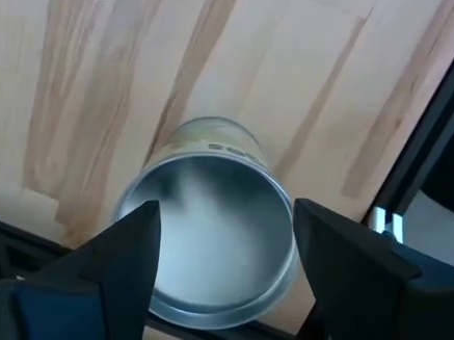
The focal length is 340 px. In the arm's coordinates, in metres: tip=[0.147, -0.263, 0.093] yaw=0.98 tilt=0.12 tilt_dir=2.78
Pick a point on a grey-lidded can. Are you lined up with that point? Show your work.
Grey-lidded can: pixel (225, 278)
Spot straight below the gripper: (223, 195)
Gap right in the picture ≈ 0.001 m
Gap up in the picture ≈ -0.033 m
Picture right, in the arm's axes = (cos(yaw), sin(yaw)) = (cos(0.98), sin(0.98)) = (0.557, 0.830)
Picture up, in the arm's axes = (-sin(yaw), cos(yaw)) = (-0.830, 0.557)
Move = gap right · picture right + gap up · picture up = 0.001 · (0.557, 0.830) + (-0.033) · (-0.830, 0.557) = (0.028, -0.018) m
New position = tip + move = (0.147, -0.263) + (0.028, -0.018) = (0.175, -0.281) m
Distance to move = √(0.028² + (-0.018)²) = 0.033 m
Lined up (within 0.02 m)? 0.033 ≥ 0.02, so no
